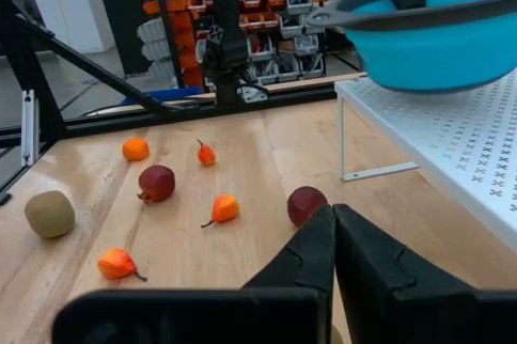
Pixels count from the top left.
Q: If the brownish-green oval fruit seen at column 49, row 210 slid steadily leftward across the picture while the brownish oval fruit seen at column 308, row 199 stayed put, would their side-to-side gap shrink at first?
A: no
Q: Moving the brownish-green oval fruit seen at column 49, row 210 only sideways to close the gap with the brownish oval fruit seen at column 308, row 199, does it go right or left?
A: right
